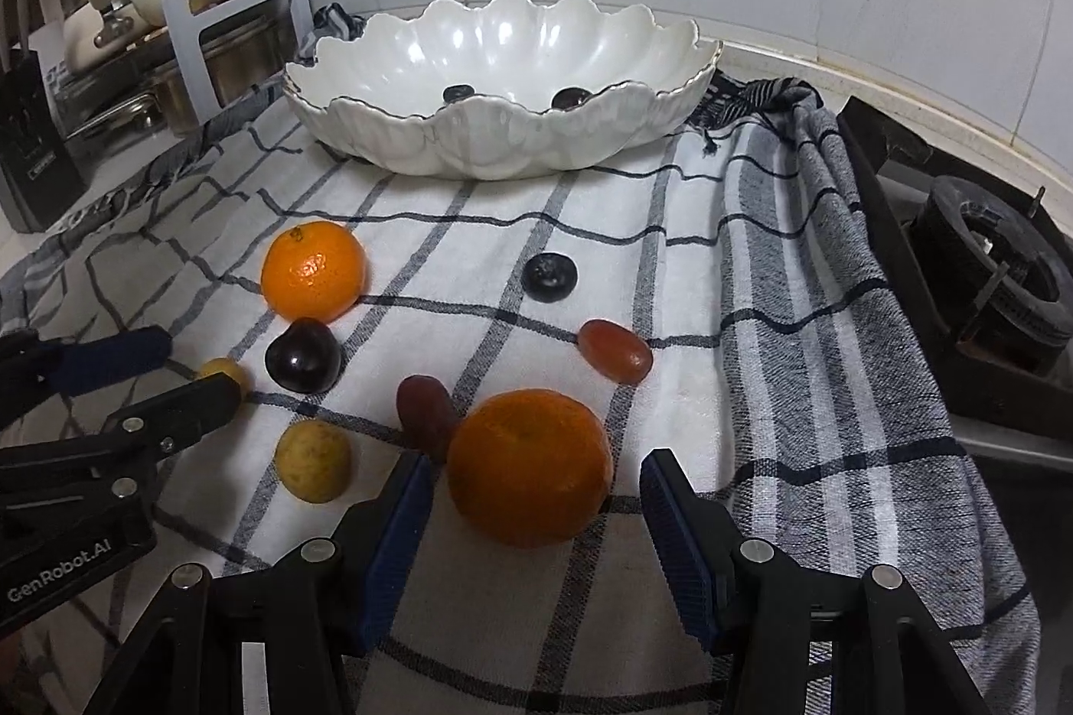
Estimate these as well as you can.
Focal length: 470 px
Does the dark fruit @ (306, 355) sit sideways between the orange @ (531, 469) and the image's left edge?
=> yes
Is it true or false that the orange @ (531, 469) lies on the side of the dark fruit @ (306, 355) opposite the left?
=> true
